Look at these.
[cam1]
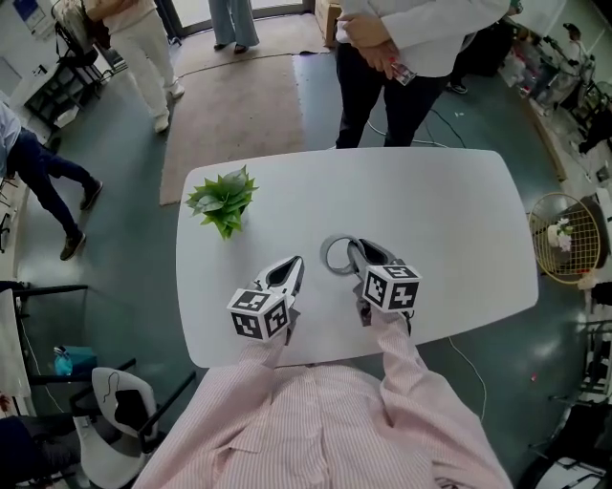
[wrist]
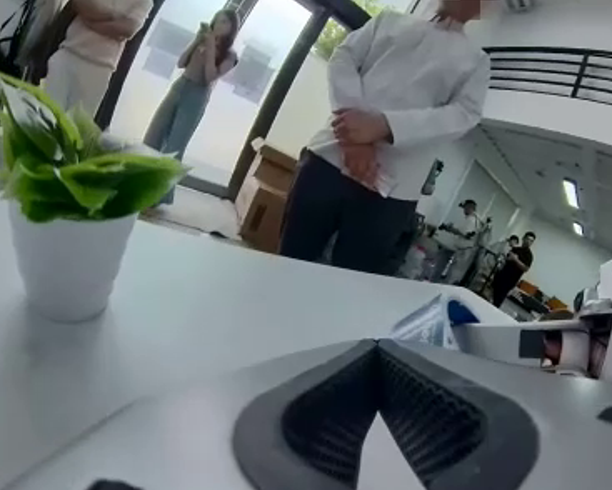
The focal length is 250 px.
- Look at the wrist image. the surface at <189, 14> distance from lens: 1.91 metres
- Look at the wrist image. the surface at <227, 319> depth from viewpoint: 0.29 metres
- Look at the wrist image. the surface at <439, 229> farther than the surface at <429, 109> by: 3.23 metres
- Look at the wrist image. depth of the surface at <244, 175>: 2.79 metres
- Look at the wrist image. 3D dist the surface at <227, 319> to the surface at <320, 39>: 3.16 metres
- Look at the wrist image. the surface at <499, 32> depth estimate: 2.32 metres
